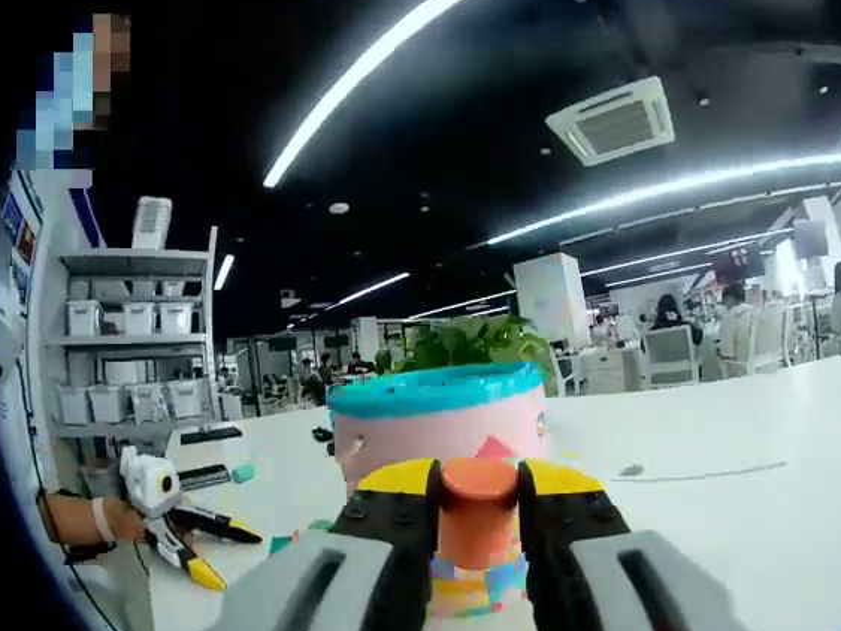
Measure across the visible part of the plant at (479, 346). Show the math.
Actual size ~ 26.5 cm
Endpoints: (419, 337), (550, 358)
Size in pixels = sqrt((550 - 419)**2 + (358 - 337)**2) = 133 px
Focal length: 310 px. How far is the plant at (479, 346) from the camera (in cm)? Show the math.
Distance = focal length * actual size / size in pixels = 310 * 26.5 / 133 = 61.8 cm
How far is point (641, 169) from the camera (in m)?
2.87
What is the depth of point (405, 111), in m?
1.97
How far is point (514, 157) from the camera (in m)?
2.72
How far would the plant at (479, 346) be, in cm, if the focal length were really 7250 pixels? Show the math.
Distance = focal length * actual size / size in pixels = 7250 * 26.5 / 133 = 1444.5 cm
